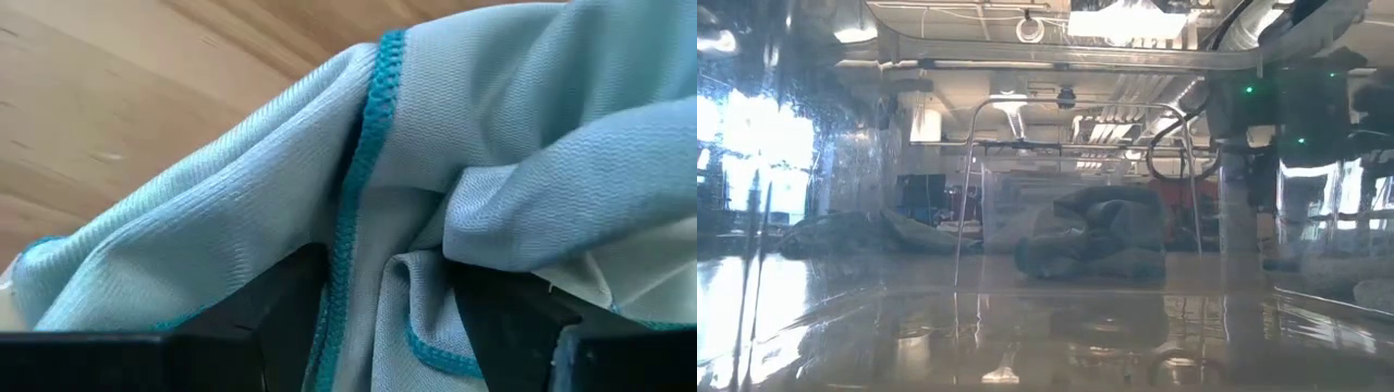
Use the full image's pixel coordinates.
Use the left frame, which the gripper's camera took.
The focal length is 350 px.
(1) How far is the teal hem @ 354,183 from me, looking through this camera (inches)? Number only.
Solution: 3.2
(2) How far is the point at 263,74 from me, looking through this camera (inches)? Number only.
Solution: 3.5
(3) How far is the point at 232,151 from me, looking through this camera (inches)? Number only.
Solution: 3.0
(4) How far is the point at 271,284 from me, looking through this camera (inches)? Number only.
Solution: 3.0
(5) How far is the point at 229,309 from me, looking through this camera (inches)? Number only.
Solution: 2.5
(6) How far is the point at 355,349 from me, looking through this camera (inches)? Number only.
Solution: 3.7
